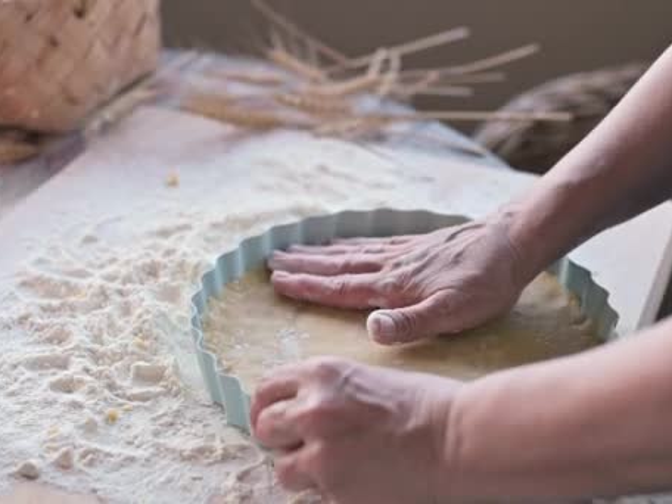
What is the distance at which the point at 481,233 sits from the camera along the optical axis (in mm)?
991

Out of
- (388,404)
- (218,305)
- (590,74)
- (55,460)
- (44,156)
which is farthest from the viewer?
(590,74)

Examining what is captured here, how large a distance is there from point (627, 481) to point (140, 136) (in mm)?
918

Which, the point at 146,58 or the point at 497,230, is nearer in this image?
the point at 497,230

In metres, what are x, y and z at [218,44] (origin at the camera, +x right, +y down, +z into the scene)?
(-0.26, -0.45, 2.25)

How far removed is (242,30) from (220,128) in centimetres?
91

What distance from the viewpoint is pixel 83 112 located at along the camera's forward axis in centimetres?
134

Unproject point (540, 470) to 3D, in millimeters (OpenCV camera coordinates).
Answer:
(122, 131, 615)

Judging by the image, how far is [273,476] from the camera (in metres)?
0.84

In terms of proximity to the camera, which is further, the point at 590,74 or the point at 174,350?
the point at 590,74

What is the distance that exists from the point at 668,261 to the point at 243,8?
129 centimetres

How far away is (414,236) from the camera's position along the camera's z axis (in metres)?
1.07

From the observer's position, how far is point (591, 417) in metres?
0.59

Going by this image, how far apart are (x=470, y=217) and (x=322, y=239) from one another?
19 cm

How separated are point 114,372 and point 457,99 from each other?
149 centimetres

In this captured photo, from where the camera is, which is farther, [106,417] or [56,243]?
[56,243]

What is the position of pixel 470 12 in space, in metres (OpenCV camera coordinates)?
(0.28, -0.50, 2.16)

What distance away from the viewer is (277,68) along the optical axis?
1554 millimetres

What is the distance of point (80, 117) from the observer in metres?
1.34

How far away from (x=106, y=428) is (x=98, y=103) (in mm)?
610

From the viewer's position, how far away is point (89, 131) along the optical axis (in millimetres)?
1356

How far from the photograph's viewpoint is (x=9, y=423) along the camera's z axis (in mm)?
878

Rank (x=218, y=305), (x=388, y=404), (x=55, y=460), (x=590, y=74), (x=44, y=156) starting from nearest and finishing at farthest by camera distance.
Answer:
(x=388, y=404) < (x=55, y=460) < (x=218, y=305) < (x=44, y=156) < (x=590, y=74)
